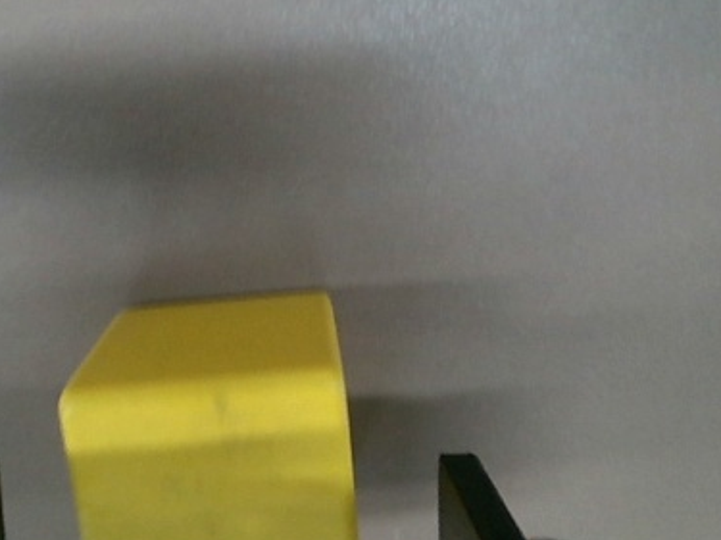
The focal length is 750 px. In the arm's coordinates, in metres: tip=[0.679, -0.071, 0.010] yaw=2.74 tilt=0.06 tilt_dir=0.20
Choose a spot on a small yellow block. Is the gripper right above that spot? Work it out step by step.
Small yellow block: at (202, 412)
Going straight down, the gripper lands at: (221, 469)
Error right in the picture: about 0.001 m
Error up in the picture: about 0.028 m
Picture right, in the arm's axes = (cos(yaw), sin(yaw)) = (cos(2.74), sin(2.74)) = (-0.920, 0.391)
Picture up, in the arm's axes = (-sin(yaw), cos(yaw)) = (-0.391, -0.920)
Move = error right * picture right + error up * picture up = 0.001 * (-0.920, 0.391) + 0.028 * (-0.391, -0.920) = (-0.012, -0.025) m
New position = tip + move = (0.679, -0.071) + (-0.012, -0.025) = (0.667, -0.096) m
Distance to move = sqrt((-0.012)^2 + (-0.025)^2) = 0.028 m
Lined up (within 0.02 m)? 0.028 >= 0.02, so no
